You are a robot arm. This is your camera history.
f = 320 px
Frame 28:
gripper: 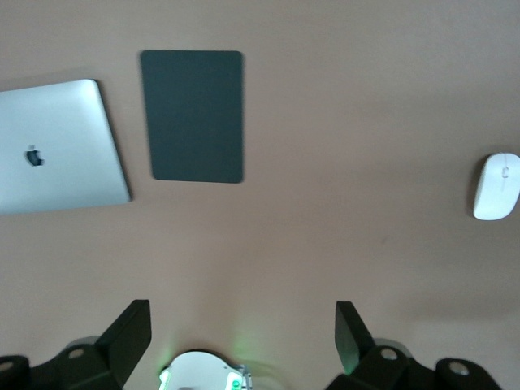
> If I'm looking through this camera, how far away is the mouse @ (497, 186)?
approximately 488 mm
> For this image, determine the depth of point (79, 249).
approximately 621 mm
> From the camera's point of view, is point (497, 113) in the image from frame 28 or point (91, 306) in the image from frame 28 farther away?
point (91, 306) in the image from frame 28
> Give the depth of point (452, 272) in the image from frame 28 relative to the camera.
approximately 578 mm
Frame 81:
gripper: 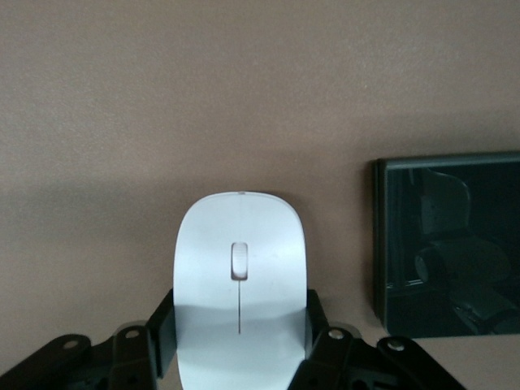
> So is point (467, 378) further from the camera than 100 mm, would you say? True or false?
true
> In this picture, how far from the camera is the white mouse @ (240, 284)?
approximately 132 mm
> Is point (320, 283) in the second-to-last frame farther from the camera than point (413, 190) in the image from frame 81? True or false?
true
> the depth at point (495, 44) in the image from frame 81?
approximately 135 mm
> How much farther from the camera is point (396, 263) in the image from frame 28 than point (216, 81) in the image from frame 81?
440 mm
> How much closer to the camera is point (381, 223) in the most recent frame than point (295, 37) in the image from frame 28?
319 mm
